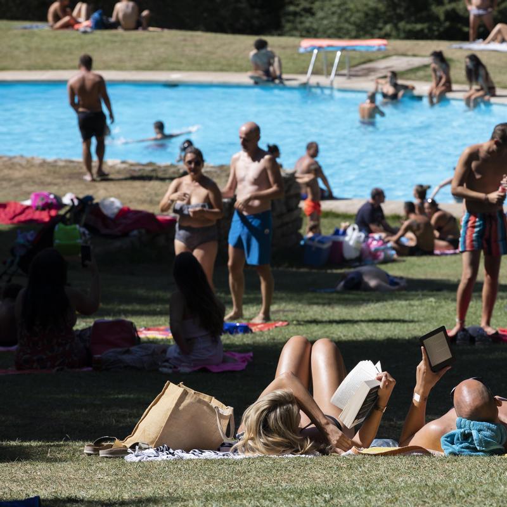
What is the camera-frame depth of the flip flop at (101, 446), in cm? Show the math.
Opposite edges: (84, 453), (115, 437)
Actual span across the line of sight ~ 18.1 cm
Span in pixels = sqrt((115 - 84)**2 + (453 - 437)**2) = 35 px
Focal length ~ 2140 px
Depth = focal length * actual span / span in pixels = 2140 * 18.1 / 35 = 1106.7 cm
